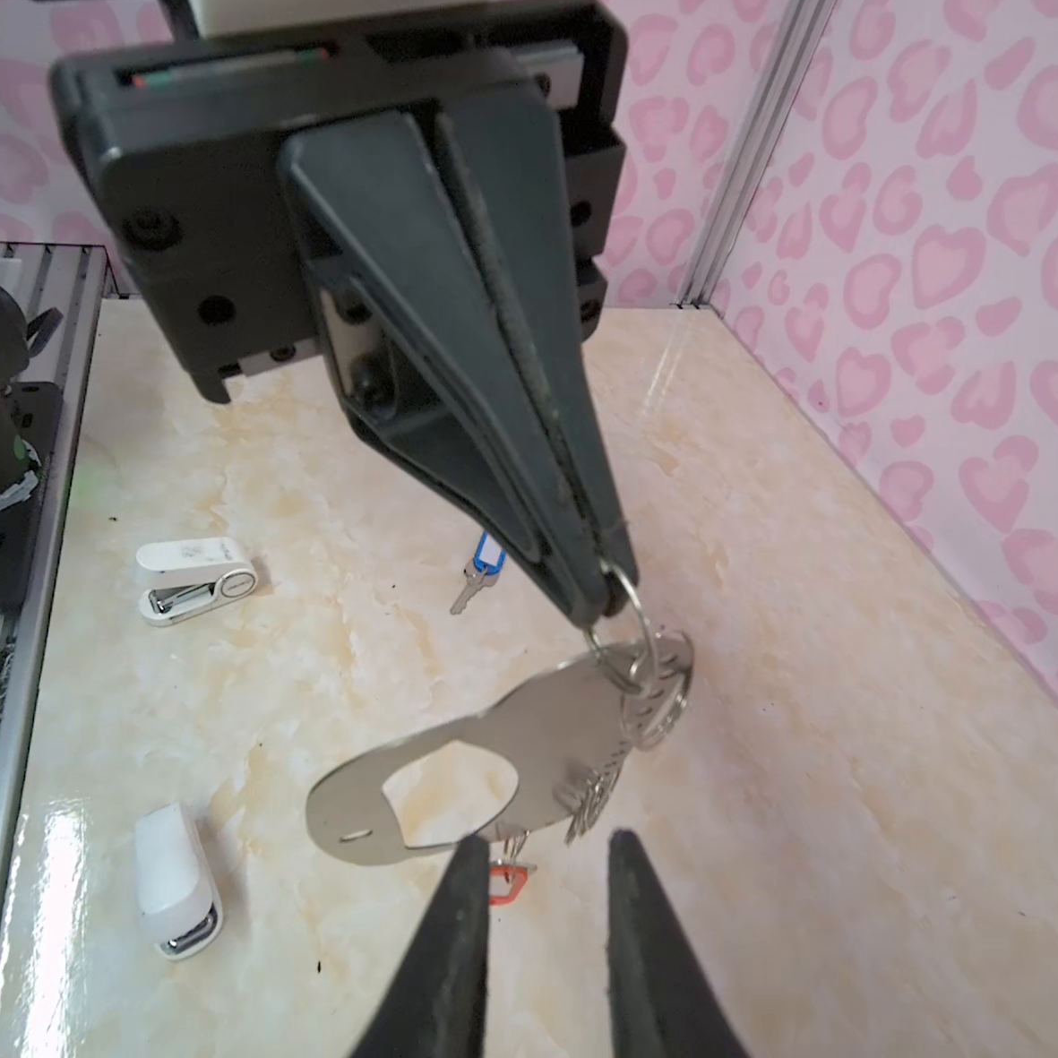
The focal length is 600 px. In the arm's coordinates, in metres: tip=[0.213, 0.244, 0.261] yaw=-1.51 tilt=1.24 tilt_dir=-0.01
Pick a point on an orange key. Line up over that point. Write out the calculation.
Orange key: pixel (512, 881)
Spot straight below the gripper: (426, 1048)
Gap right in the picture ≈ 0.037 m
Gap up in the picture ≈ 0.066 m
Picture right, in the arm's axes = (cos(yaw), sin(yaw)) = (cos(-1.51), sin(-1.51)) = (0.061, -0.998)
Picture up, in the arm's axes = (-sin(yaw), cos(yaw)) = (0.998, 0.061)
Move = gap right * picture right + gap up * picture up = 0.037 * (0.061, -0.998) + 0.066 * (0.998, 0.061) = (0.068, -0.033) m
New position = tip + move = (0.213, 0.244) + (0.068, -0.033) = (0.281, 0.211) m
Distance to move = sqrt(0.068^2 + (-0.033)^2) = 0.076 m
Lined up before moving (within 0.02 m)? 0.076 >= 0.02, so no
